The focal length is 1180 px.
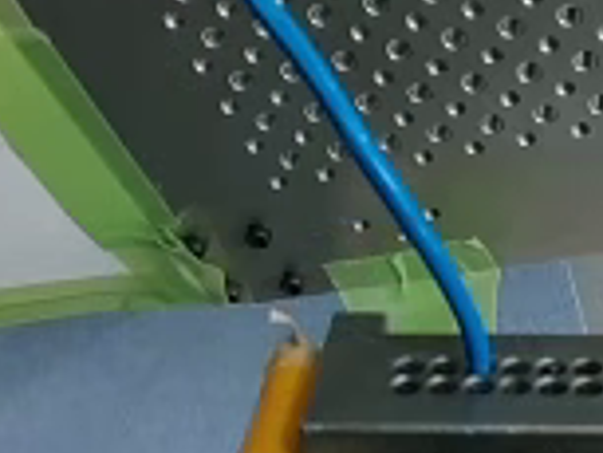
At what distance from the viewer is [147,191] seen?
0.481 meters

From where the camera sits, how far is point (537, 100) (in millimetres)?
405

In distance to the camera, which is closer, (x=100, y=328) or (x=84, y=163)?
(x=84, y=163)

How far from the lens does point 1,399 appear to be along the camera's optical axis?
69.8 cm

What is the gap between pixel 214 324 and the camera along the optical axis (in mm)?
663

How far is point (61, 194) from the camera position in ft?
1.621

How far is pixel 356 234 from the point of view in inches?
18.81

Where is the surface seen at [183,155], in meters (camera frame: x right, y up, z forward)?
(-0.044, 0.027, 0.463)

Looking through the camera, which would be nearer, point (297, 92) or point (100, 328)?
point (297, 92)

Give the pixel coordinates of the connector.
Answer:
(510, 384)

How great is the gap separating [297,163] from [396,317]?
9.5 cm

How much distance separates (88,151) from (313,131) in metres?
0.089

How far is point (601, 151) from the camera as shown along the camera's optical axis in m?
0.418

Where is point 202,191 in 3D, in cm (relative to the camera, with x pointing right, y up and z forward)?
(-3.8, 1.4, 47.5)

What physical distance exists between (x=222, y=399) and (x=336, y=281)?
20.0 cm

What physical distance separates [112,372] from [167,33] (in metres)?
0.308

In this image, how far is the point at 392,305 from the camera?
1.666 feet

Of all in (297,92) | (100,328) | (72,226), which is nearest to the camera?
(297,92)
